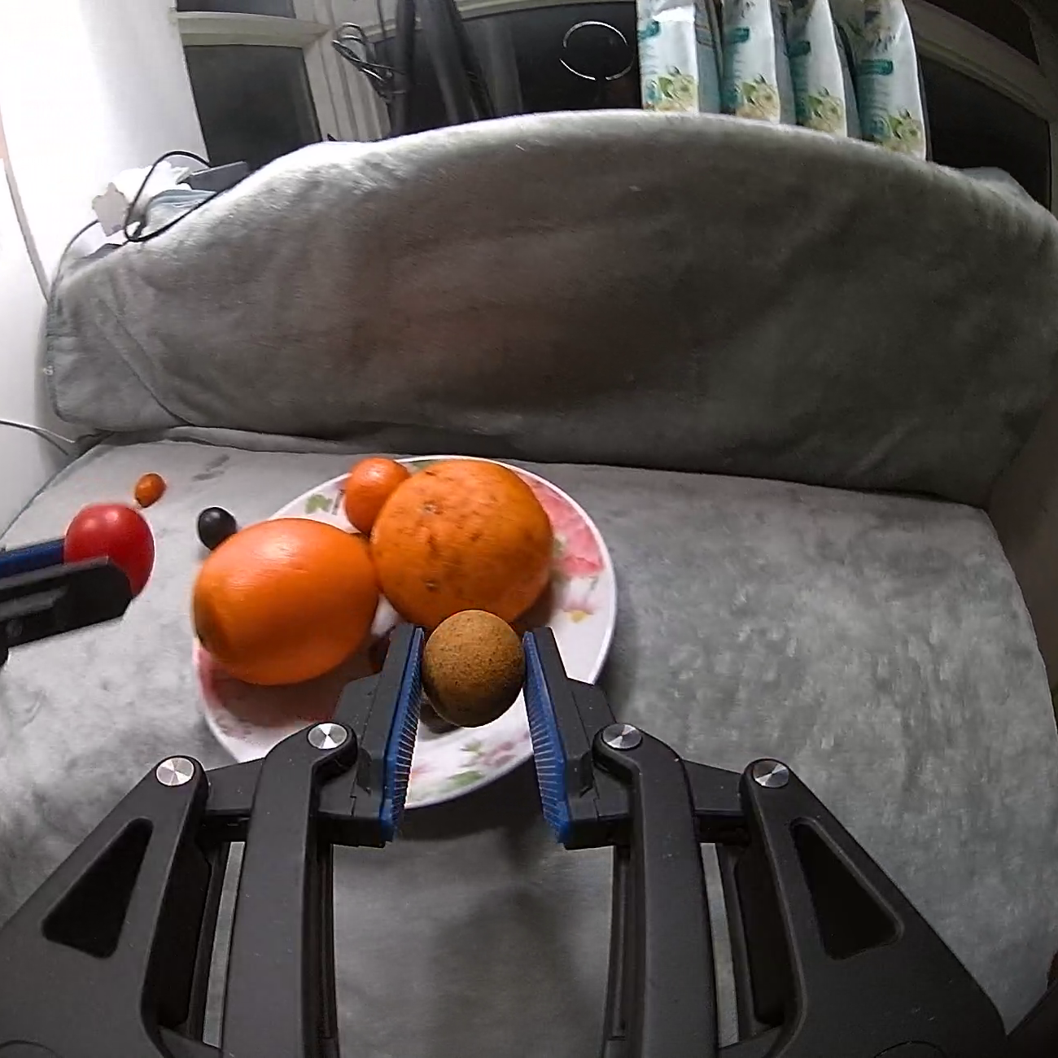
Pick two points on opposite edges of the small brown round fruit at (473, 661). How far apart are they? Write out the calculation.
True size ≈ 2.7 cm
Opposite edges: (473, 610), (473, 727)
Size in pixels = 727 - 610 = 117 px
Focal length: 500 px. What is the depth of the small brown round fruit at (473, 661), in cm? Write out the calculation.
Depth = focal length · true size / size in pixels = 500 · 2.7 / 117 = 11.5 cm
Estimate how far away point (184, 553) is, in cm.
29.2
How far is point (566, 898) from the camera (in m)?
0.122
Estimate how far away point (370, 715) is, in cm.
8.5
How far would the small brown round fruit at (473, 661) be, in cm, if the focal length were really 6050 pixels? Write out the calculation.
Depth = focal length · true size / size in pixels = 6050 · 2.7 / 117 = 139.6 cm
